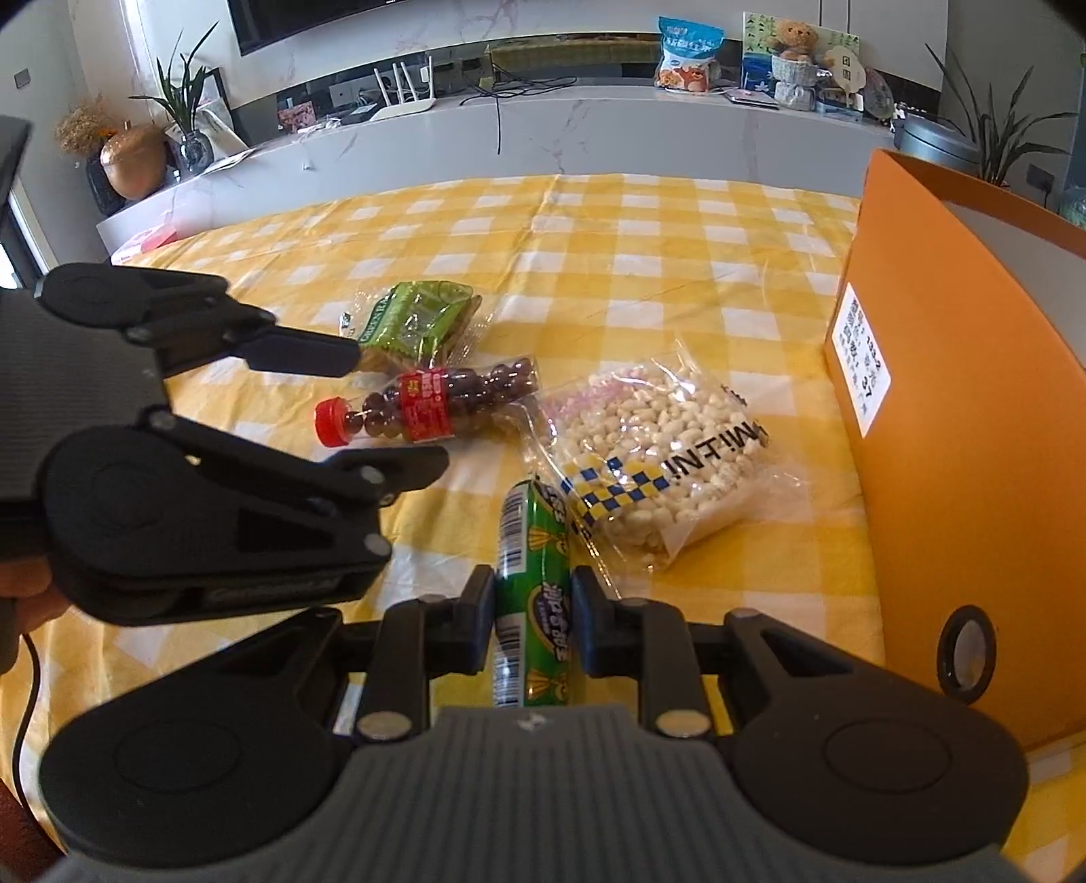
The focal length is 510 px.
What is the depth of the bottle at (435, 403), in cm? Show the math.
Real size ≈ 9.3 cm
Opposite edges: (314, 419), (536, 391)
Size in the image = sqrt((536 - 314)^2 + (419 - 391)^2) = 224 px
Distance = focal length * real size / size in the image = 510 * 9.3 / 224 = 21.2 cm
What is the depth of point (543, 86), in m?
1.240
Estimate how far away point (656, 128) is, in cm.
112.7
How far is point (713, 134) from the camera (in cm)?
110.5
